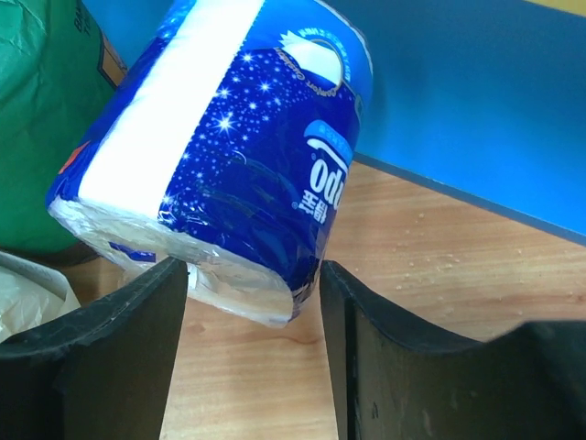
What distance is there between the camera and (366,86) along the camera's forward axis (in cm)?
16.4

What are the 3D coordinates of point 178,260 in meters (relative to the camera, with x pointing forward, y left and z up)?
(0.134, 0.040, -0.014)

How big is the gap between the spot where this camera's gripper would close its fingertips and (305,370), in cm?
8.9

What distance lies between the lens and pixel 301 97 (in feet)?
0.45

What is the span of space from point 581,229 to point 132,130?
234 mm

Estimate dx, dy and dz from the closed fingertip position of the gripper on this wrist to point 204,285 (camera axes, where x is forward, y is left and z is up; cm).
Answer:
(0.5, 1.9, -0.9)

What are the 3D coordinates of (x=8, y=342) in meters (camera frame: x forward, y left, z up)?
(0.066, 0.051, -0.022)

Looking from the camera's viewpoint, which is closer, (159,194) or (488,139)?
(159,194)

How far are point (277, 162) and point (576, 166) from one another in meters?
0.20

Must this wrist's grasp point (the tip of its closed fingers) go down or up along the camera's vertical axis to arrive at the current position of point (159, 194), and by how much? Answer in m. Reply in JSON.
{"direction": "up", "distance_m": 0.025}

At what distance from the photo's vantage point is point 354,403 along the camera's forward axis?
8.8 centimetres

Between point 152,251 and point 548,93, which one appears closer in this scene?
point 152,251

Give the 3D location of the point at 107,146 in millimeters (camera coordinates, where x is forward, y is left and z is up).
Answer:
(120, 59, 23)

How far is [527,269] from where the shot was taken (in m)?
0.23

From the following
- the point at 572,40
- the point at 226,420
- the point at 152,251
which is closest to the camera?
the point at 152,251

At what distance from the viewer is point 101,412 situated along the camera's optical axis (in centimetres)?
7.3

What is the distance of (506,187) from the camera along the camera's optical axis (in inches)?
9.03

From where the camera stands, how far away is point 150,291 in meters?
0.10

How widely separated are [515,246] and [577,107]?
0.10m

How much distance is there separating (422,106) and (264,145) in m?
0.15

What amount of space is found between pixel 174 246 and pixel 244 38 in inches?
2.97

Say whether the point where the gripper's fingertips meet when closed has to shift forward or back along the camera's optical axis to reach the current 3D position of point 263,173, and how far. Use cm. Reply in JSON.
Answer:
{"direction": "back", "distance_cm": 2.3}

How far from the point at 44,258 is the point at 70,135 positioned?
3.29 inches

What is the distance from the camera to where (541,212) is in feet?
0.74

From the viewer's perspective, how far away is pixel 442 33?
0.26m

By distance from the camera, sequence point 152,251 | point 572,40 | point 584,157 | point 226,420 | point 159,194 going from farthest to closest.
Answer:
point 572,40 → point 584,157 → point 226,420 → point 152,251 → point 159,194

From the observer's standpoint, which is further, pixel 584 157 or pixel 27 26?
pixel 584 157
